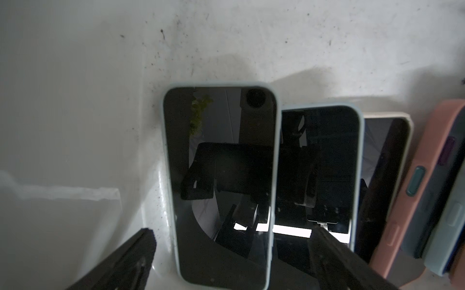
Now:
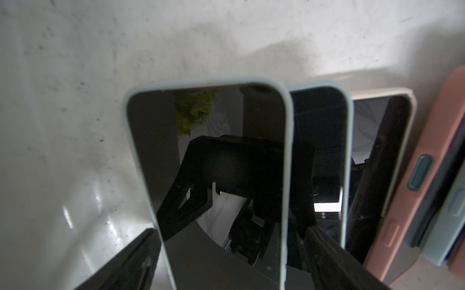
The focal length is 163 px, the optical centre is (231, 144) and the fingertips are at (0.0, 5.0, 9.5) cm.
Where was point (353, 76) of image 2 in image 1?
[363, 100]
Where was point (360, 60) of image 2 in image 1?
[368, 89]
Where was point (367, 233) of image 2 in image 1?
[373, 237]
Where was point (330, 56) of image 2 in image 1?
[345, 84]
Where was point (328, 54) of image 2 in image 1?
[344, 83]
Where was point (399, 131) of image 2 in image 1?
[399, 147]
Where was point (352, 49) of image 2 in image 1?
[362, 81]
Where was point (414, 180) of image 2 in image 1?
[411, 188]
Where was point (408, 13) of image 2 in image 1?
[406, 58]
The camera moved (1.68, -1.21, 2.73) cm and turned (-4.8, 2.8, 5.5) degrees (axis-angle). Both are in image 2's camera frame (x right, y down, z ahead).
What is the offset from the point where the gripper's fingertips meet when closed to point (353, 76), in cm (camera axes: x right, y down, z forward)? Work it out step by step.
Match in image 1: (363, 100)
Lens distortion: small
With the camera's turn undone = (363, 100) rotated by (4.8, -2.8, -5.5) degrees = (349, 75)
Disparity in x = 349 - 353 = -4 px, too small to triangulate
Depth by eye ≈ 8.7 cm
Right of the camera ≈ 6.5 cm
Down from the camera ≈ -3.4 cm
From the fingertips = (right, down, depth) - fingertips = (6.5, -3.4, 8.7) - (0.0, 5.0, 9.5) = (6.5, -8.4, -0.8) cm
Between the fingers? no
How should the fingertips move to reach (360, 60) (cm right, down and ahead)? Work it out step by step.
Match in image 1: (368, 89)
Lens distortion: small
With the camera's turn undone = (368, 89) rotated by (4.8, -2.8, -5.5) degrees = (353, 63)
Disparity in x = 353 - 360 = -7 px, too small to triangulate
Depth by eye ≈ 8.5 cm
Right of the camera ≈ 6.8 cm
Down from the camera ≈ -4.1 cm
From the fingertips = (right, down, depth) - fingertips = (6.8, -4.1, 8.5) - (0.0, 5.0, 9.5) = (6.8, -9.1, -1.0) cm
Between the fingers? no
